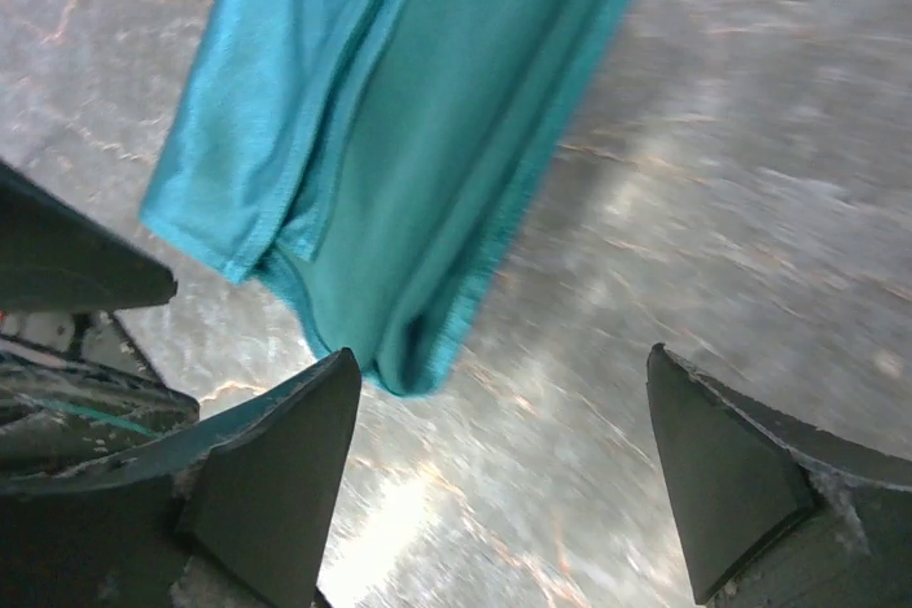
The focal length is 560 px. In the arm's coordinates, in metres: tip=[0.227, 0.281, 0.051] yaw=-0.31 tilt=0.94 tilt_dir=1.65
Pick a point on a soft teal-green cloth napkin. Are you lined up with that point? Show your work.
Soft teal-green cloth napkin: pixel (382, 96)
Spot straight below the gripper: (563, 344)
Gap right in the picture ~ -0.070 m
Gap up in the picture ~ 0.090 m
Picture right, in the arm's axes = (cos(yaw), sin(yaw)) = (cos(-0.31), sin(-0.31)) = (0.952, -0.305)
Picture up, in the arm's axes = (-sin(yaw), cos(yaw)) = (0.305, 0.952)
Move = gap right * picture right + gap up * picture up = -0.070 * (0.952, -0.305) + 0.090 * (0.305, 0.952) = (-0.039, 0.107) m
Target = tip + move = (0.227, 0.281) + (-0.039, 0.107) = (0.188, 0.388) m
Length of the move = sqrt((-0.039)**2 + 0.107**2) = 0.114 m
Lined up (within 0.02 m)? 0.114 >= 0.02, so no
